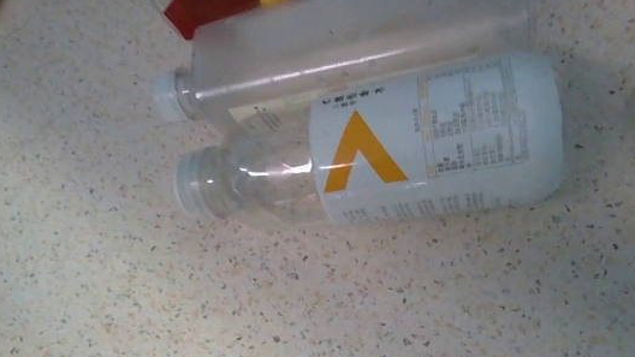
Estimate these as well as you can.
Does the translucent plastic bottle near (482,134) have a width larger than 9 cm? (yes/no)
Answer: no
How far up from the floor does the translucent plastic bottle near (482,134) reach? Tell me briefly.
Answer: It stands 7.0 cm high.
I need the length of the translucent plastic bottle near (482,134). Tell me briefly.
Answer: That's around 18.0 cm.
